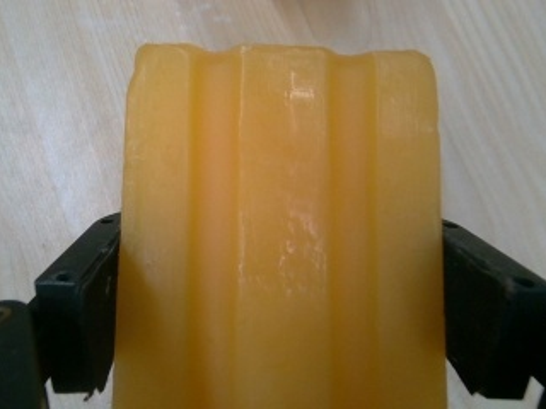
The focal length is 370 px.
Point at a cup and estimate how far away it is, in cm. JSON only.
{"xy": [284, 237], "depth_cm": 7.5}
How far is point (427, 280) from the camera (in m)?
0.077
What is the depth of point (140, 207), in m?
0.078
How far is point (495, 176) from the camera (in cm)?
15.5
